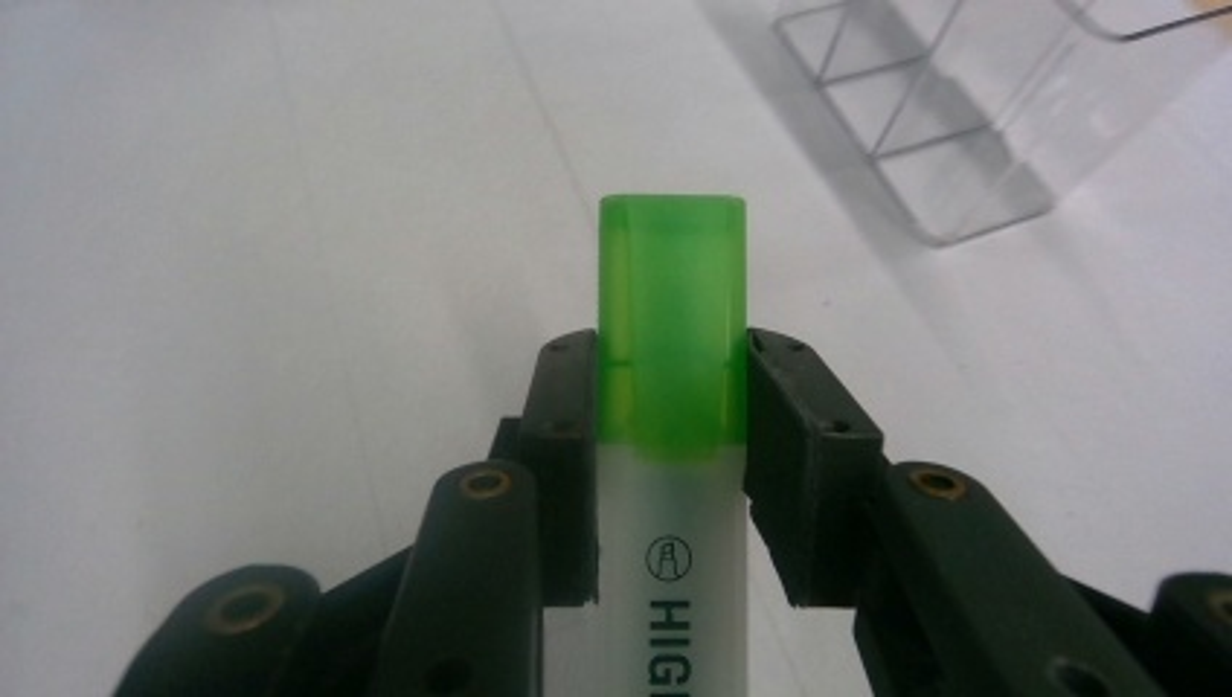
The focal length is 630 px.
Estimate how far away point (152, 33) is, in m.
0.253
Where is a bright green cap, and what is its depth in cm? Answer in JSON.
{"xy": [672, 332], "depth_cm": 9.2}
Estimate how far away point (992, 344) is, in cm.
21.0
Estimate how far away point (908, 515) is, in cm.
6.5
